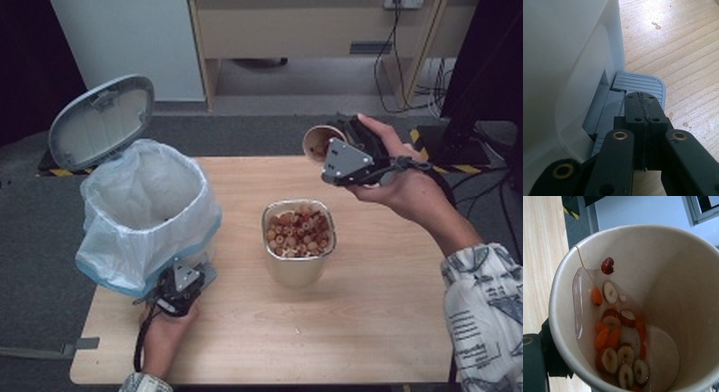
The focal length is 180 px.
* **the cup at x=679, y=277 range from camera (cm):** 10.7
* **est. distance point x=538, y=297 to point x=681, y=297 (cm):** 36.1
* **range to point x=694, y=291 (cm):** 9.7
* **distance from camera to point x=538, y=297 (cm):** 39.9
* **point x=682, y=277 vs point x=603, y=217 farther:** point x=603, y=217
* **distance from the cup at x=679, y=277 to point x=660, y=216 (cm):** 151.9
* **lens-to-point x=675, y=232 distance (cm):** 9.1
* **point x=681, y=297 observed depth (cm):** 11.4
